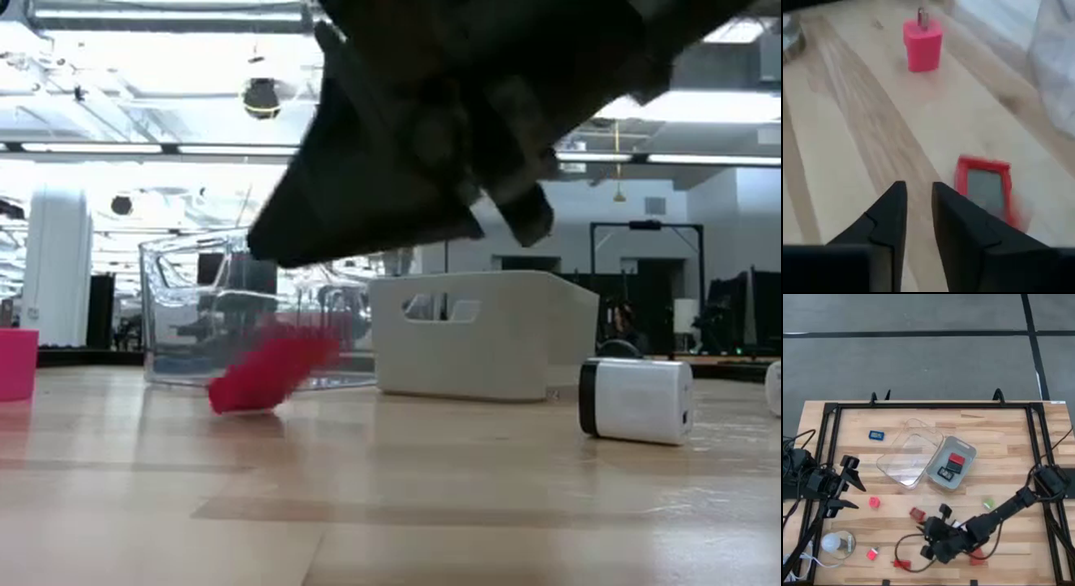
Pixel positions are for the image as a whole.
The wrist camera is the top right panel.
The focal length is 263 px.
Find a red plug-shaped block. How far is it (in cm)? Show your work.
Position in the image: (921, 40)
Edge pixels: (904, 40), (941, 37)
Size in the image = sqrt((941 - 904)^2 + (40 - 37)^2) = 37 px
Actual size: about 3.6 cm
Distance = focal length * actual size / size in the image = 263 * 3.6 / 37 = 25.6 cm
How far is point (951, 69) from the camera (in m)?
0.274
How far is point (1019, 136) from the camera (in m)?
0.213
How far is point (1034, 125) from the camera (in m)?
0.221
